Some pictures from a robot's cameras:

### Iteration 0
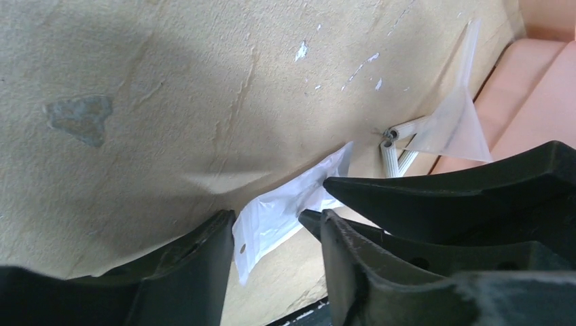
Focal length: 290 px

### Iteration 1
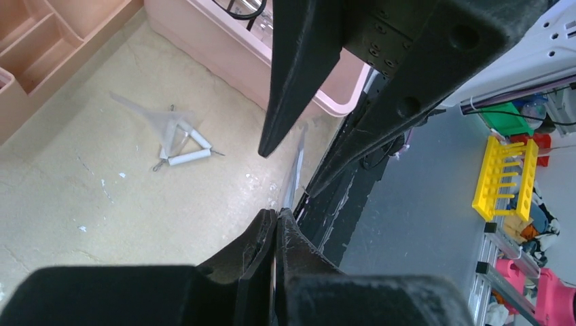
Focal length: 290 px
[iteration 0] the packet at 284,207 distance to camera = 17.7 cm
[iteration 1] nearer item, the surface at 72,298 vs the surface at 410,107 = the surface at 72,298
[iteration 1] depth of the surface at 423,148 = 66.6 cm
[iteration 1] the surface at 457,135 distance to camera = 75.2 cm
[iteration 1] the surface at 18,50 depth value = 27.6 cm
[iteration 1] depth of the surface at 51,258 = 30.6 cm
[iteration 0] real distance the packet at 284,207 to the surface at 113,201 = 9.4 cm
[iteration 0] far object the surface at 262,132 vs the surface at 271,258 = the surface at 271,258
